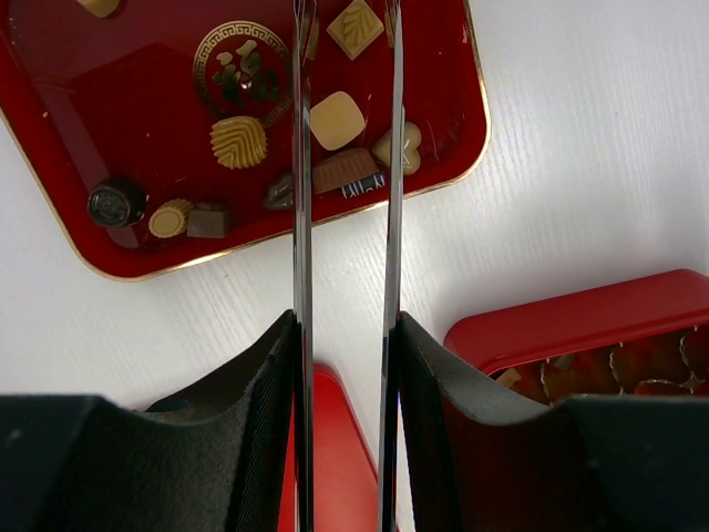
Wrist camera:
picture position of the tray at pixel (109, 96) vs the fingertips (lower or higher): higher
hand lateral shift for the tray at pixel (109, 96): left: 5.1 in
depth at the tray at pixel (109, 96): 9.2 in
